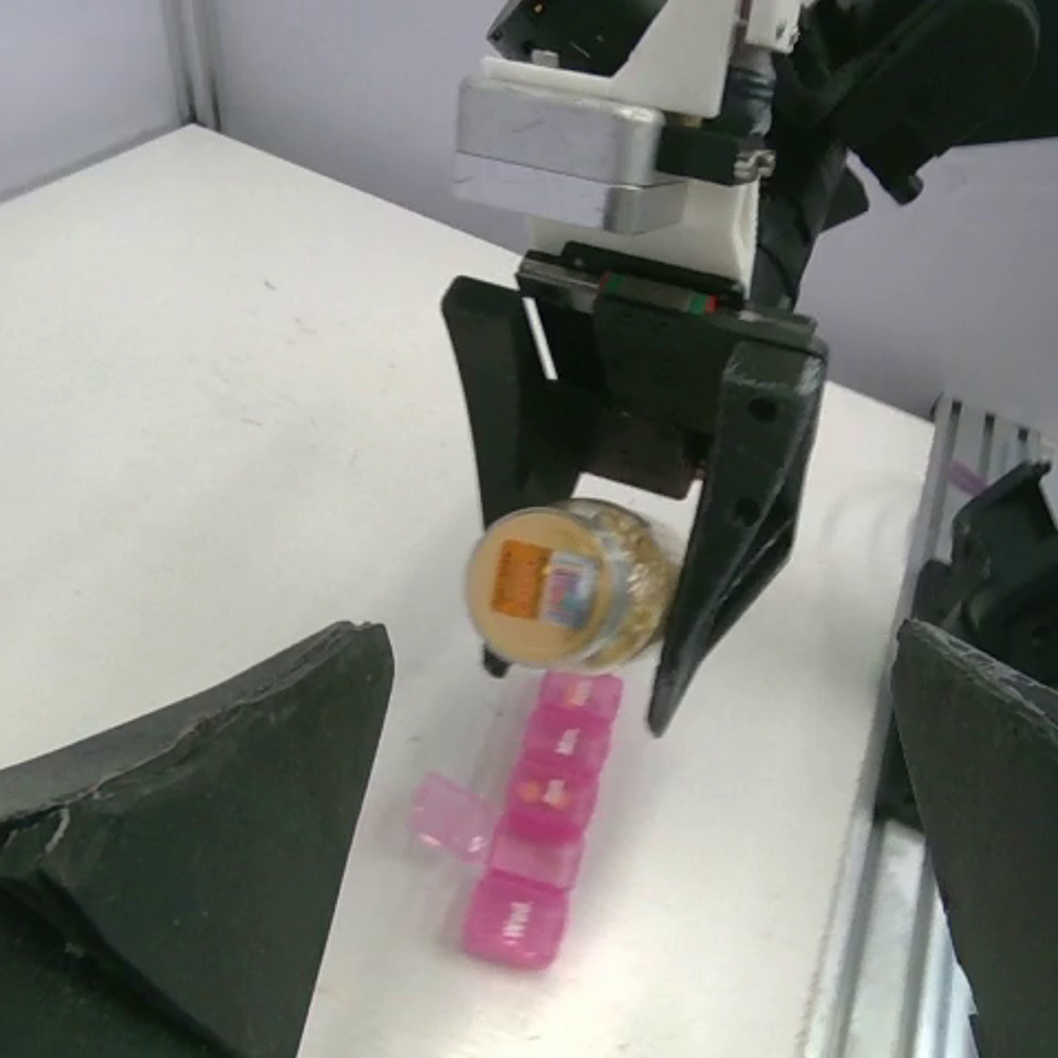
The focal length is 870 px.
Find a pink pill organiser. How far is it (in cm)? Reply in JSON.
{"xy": [525, 843], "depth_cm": 37.4}
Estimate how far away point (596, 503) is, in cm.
23.8
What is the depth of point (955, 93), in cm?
23.0
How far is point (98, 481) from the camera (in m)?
0.478
